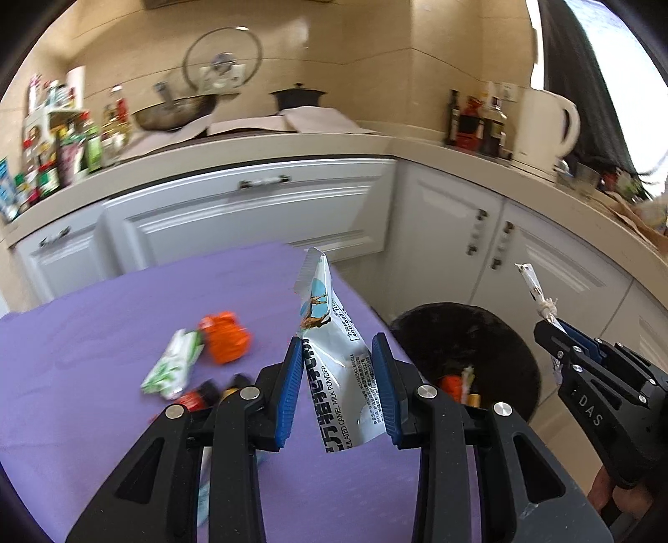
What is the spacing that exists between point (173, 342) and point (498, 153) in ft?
3.307

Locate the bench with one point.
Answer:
[84, 334]

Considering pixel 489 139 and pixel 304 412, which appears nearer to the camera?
pixel 304 412

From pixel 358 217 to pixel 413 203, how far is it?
17.3 centimetres

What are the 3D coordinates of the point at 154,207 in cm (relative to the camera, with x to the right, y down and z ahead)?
(-40.1, -16.0, 43.9)

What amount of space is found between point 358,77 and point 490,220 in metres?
0.886

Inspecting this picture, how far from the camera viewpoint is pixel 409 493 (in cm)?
13.4

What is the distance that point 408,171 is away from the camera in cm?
69.3

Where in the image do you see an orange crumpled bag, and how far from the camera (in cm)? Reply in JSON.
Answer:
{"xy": [223, 341], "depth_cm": 21.7}

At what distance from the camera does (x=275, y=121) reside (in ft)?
1.938

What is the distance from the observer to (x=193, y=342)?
0.223 meters

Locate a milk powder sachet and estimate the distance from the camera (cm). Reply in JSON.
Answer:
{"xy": [334, 355], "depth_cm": 11.5}

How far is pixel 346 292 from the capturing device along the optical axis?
0.333m

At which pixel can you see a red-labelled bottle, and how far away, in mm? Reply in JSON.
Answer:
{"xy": [193, 398], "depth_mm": 170}

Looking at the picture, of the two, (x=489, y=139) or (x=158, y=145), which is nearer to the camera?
(x=158, y=145)

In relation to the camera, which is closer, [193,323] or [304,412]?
[304,412]

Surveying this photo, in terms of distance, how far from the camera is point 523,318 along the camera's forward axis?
18.84 inches

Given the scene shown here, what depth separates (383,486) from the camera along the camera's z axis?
14.0cm

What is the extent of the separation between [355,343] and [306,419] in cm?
11.5

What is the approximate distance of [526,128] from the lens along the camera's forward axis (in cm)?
46.2

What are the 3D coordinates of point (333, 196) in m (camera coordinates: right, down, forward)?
(-0.011, -0.224, 0.660)

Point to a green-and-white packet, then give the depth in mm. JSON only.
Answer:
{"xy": [171, 368], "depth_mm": 187}
